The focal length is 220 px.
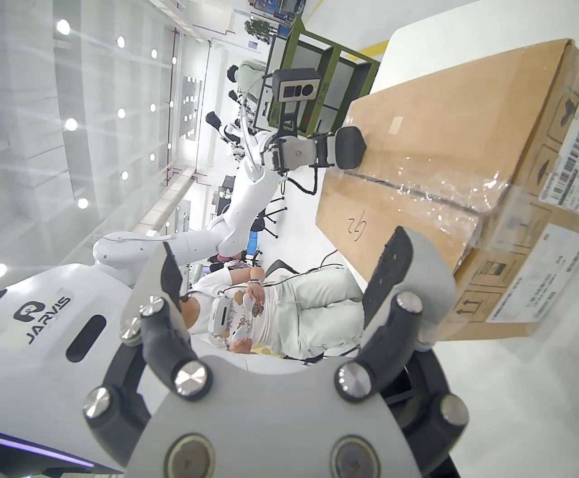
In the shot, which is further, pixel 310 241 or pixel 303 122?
pixel 310 241

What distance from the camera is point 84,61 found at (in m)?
3.426

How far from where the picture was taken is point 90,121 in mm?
3829

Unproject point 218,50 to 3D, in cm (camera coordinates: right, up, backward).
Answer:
(-167.4, 460.7, -534.2)

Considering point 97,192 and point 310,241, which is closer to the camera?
point 310,241

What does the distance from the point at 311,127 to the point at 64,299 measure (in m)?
1.719

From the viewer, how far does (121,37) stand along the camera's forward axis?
13.075ft

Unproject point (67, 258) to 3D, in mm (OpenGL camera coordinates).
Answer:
(-4034, -538, -3816)

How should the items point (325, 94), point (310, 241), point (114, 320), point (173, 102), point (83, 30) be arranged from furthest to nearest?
point (173, 102) > point (83, 30) > point (310, 241) > point (325, 94) > point (114, 320)

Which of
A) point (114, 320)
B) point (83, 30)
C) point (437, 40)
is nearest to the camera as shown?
point (114, 320)

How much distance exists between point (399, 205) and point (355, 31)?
2.783 metres

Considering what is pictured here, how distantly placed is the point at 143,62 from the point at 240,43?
2.366 m

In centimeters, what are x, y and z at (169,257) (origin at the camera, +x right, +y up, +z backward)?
(-5.5, -1.4, -10.3)

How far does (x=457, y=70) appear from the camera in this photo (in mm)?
180

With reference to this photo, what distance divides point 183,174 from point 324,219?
6374 mm

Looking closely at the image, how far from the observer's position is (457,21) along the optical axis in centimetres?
35.2

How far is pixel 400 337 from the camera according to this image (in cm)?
6.4

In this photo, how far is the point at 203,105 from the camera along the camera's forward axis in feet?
18.651

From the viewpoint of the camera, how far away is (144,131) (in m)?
5.207

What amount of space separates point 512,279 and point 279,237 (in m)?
3.385

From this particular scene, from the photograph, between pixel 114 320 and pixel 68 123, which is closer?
pixel 114 320

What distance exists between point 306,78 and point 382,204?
21.4 cm

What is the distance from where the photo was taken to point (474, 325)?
18.5 cm
